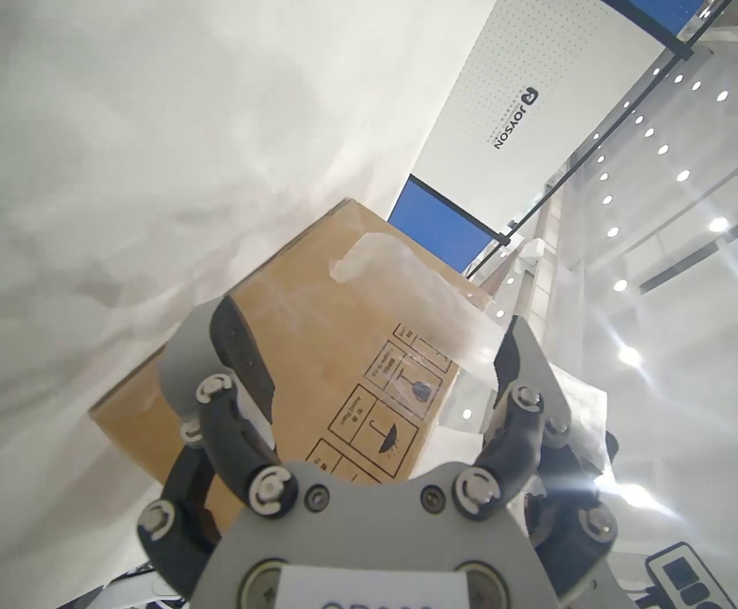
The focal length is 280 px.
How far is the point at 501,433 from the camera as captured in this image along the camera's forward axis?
0.075 meters

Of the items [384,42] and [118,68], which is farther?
[384,42]

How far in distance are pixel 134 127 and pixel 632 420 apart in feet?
23.736

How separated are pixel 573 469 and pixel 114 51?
0.532 feet

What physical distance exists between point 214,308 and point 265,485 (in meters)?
0.063

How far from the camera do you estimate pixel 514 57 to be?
5.187 feet

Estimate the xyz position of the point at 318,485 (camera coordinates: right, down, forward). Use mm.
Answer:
(-14, 43, 64)

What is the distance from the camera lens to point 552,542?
62 millimetres

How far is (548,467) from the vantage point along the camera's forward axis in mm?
73

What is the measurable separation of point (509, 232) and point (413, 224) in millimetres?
887

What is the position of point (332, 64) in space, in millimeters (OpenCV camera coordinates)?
(-22, -119, 131)

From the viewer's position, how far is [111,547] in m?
0.272

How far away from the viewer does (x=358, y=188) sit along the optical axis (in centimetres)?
26.0

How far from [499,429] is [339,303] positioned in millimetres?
139

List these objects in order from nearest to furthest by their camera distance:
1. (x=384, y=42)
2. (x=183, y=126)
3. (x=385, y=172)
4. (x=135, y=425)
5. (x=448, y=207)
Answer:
(x=183, y=126)
(x=135, y=425)
(x=384, y=42)
(x=385, y=172)
(x=448, y=207)

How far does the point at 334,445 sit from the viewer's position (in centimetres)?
15.3

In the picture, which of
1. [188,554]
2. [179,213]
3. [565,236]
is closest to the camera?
[188,554]

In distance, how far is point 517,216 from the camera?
7.227 feet

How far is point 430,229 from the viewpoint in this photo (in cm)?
266.0

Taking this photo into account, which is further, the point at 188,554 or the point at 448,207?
the point at 448,207

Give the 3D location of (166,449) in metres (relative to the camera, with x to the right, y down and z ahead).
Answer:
(-0.105, 0.072, 0.131)

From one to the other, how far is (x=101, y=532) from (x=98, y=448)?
16.7cm
